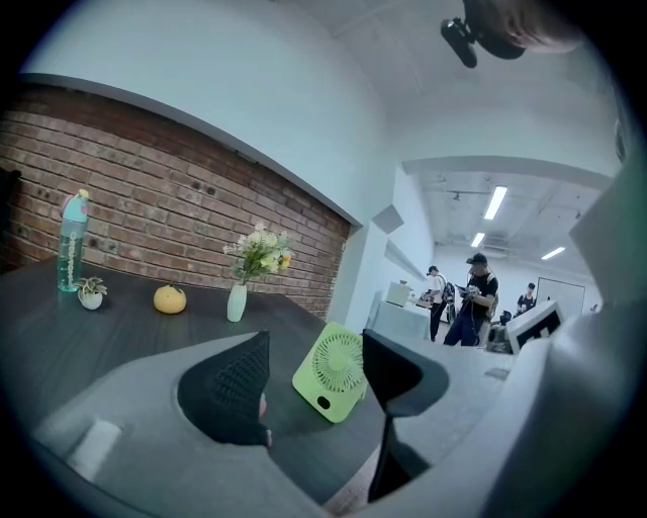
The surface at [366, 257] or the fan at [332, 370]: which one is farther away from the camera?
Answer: The surface at [366, 257]
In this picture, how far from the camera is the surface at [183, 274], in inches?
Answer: Around 21.6 inches
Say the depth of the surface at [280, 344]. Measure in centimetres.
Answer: Around 40.9 centimetres
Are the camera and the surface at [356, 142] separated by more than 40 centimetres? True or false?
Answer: True
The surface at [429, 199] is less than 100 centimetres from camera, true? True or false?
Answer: False
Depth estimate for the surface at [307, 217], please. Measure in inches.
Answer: Around 39.5 inches
